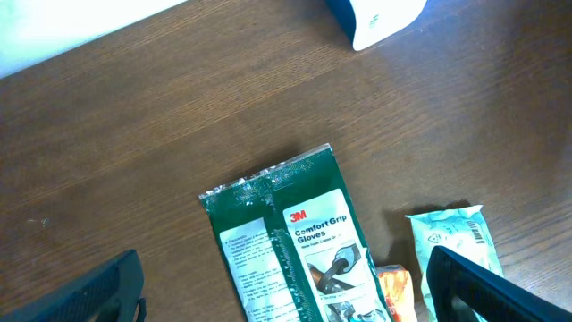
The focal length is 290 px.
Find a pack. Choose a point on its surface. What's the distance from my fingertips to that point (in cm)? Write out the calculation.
Where the fingertips would meet: at (283, 264), depth ~ 9.5 cm
Pack: at (290, 240), depth ~ 27.3 cm
Ahead = object depth - fingertip depth = 27.3 - 9.5 = 17.8 cm
Right of the fingertips ~ 0.5 cm
Down from the fingertips ~ 4.0 cm
Distance = sqrt(ahead**2 + right**2 + down**2) = sqrt(17.8**2 + 0.5**2 + 4.0**2) = 18.3 cm
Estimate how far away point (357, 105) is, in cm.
31.9
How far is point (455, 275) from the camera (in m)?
0.079
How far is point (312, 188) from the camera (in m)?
0.276
